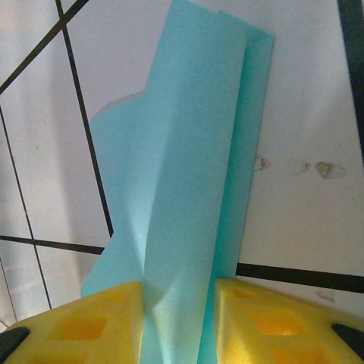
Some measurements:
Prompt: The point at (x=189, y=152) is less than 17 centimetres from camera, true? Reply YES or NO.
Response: YES

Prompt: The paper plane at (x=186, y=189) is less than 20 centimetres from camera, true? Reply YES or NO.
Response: YES

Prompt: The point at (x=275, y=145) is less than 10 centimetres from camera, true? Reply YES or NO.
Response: YES

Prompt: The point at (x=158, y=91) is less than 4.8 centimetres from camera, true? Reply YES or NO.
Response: NO

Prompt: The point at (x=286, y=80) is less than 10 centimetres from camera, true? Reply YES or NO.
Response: YES

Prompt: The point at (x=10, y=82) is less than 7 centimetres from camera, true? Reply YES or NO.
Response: NO

